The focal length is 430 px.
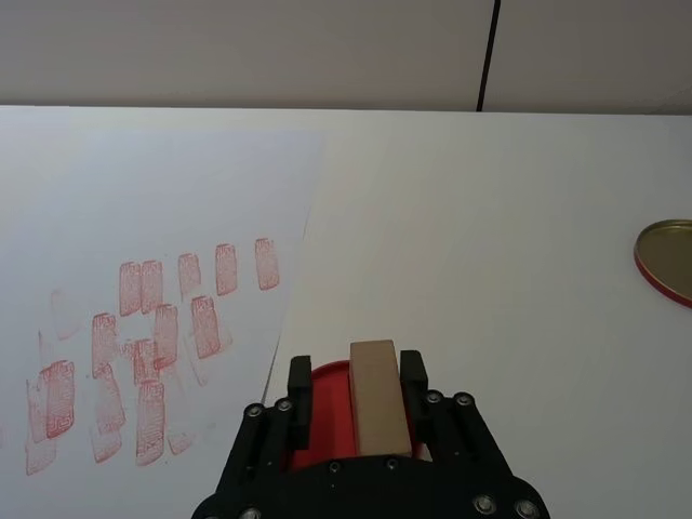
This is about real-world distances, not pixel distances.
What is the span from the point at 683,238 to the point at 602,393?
0.390 feet

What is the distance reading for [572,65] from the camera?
310mm

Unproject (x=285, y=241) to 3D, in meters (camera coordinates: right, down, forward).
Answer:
(-0.037, -0.012, 0.274)

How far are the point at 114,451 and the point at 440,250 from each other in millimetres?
202

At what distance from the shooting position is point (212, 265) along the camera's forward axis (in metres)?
0.265

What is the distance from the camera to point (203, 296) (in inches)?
9.85

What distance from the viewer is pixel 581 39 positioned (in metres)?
0.295

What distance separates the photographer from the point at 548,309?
0.763 ft

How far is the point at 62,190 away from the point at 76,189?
1.1 centimetres

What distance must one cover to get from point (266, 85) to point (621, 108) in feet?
0.932

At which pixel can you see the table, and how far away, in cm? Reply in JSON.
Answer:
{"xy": [498, 249], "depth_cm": 26.0}

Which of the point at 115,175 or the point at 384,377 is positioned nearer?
the point at 384,377

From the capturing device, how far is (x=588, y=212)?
10.73 inches

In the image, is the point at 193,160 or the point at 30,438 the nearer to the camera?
the point at 30,438

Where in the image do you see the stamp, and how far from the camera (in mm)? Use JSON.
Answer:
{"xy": [376, 411], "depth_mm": 160}

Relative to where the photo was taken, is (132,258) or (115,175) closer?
(132,258)

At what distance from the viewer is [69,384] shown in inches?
8.61

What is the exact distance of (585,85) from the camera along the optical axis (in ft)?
1.048

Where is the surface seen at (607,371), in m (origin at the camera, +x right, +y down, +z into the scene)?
(0.130, 0.055, 0.208)
